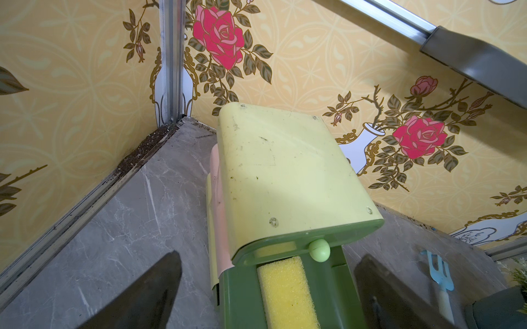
Q1. gripper-frame offset to the yellow sponge at 288,302? Use a full sentence.
A1. The arm brings its fingertips to the yellow sponge at 288,302 by translating the gripper 1.2 inches right, 7.2 inches down and 3.0 inches forward.

Q2. Measure the sideways offset of the round green knob at 319,248 from the jaws. Use a full sentence.
A2. The arm's lateral step to align the jaws with the round green knob at 319,248 is 2.4 inches right.

Q3. Guess how far the round green knob at 319,248 is from the lens. Use a full sentence.
A3. The distance from the camera to the round green knob at 319,248 is 8.1 inches.

